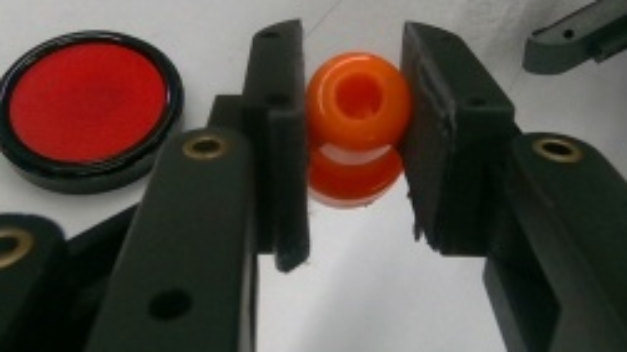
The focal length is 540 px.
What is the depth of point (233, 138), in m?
0.081
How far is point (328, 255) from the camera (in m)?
0.193
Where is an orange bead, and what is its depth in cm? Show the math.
Pixel: (355, 88)
Opposite edges: (359, 53), (359, 203)
Size in the image = 203 - 53 = 150 px
Real size: about 3.1 cm
Distance = focal length * real size / size in the image = 540 * 3.1 / 150 = 11.2 cm
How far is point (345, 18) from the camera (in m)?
0.263
